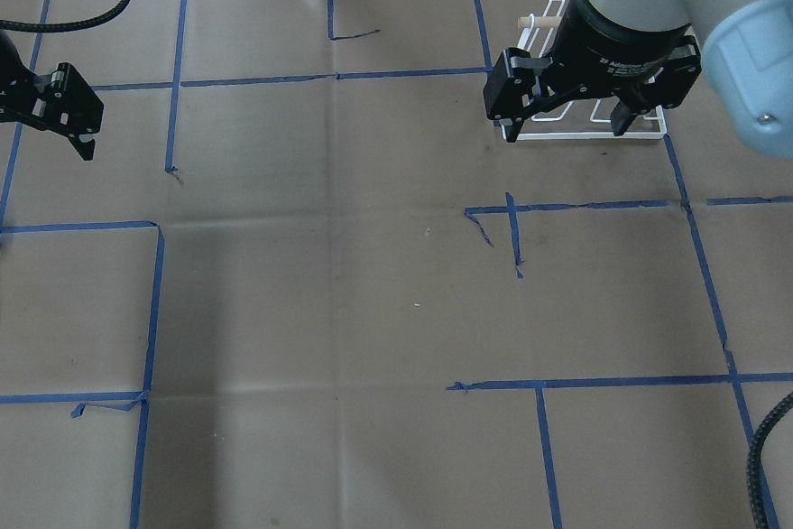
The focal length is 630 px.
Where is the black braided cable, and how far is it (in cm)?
(755, 475), 71.4 cm
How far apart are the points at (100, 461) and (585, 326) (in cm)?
62.5
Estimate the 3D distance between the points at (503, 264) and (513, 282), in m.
0.027
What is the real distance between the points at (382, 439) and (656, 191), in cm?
50.7
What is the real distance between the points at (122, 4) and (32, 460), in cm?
74.1
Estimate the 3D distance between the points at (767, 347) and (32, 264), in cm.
96.1
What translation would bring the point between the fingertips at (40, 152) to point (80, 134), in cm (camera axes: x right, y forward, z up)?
5.0, -3.6, 1.0
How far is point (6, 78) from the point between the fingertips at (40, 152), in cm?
12.5
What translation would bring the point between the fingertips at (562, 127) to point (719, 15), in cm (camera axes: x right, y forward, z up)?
-4.6, -29.1, 0.1
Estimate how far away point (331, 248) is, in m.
0.865
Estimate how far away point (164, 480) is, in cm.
75.3
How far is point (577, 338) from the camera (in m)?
0.797
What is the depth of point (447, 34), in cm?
100.4
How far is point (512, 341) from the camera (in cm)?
79.9
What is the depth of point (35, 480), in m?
0.764
